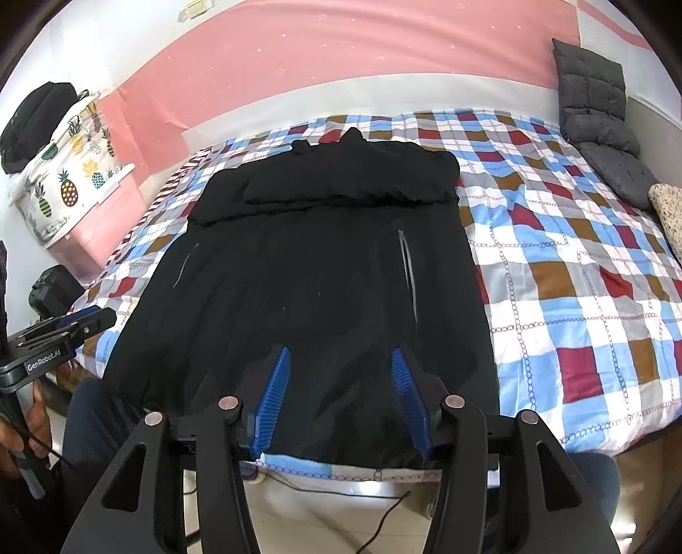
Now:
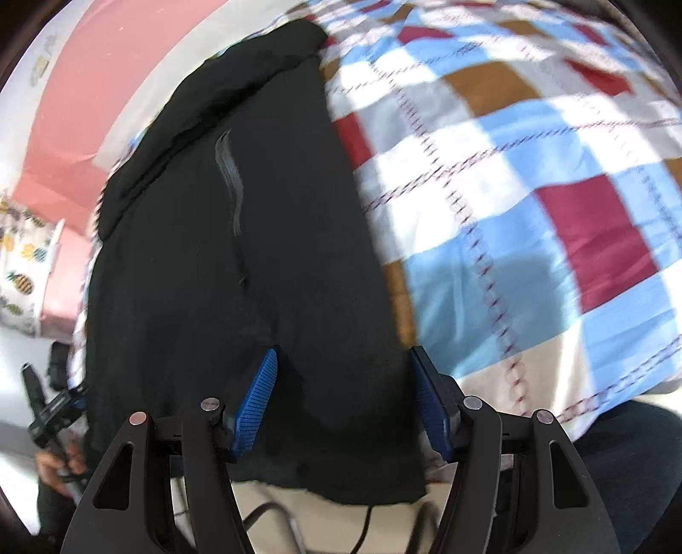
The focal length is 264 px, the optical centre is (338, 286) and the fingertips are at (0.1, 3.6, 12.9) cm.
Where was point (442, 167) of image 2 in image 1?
[519, 324]
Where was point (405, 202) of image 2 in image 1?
[501, 337]
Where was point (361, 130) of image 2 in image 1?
[484, 281]
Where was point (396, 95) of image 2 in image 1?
[504, 266]
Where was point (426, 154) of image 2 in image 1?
[513, 314]
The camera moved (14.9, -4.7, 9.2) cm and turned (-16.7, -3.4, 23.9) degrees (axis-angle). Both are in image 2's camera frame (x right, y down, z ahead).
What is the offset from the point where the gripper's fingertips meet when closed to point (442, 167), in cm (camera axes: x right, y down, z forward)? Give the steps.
In image 1: (519, 324)
Lens distortion: too large to triangulate
Depth by eye ~ 13.5 cm
Right of the camera ~ 6.1 cm
Down from the camera ~ -7.0 cm
From the fingertips = (right, down, depth) - fingertips = (6.1, -7.0, 13.5) - (0.1, 3.6, 12.9) = (6.0, -10.6, 0.6) cm
Between the fingers? no
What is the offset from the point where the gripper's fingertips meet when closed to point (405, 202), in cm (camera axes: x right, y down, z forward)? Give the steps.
In image 1: (501, 337)
Lens distortion: too large to triangulate
Depth by eye ~ 13.8 cm
Right of the camera ~ 3.7 cm
Down from the camera ~ -4.6 cm
From the fingertips = (right, down, depth) - fingertips = (3.7, -4.6, 13.8) - (0.1, 3.6, 12.9) = (3.6, -8.2, 0.9) cm
Between the fingers? no
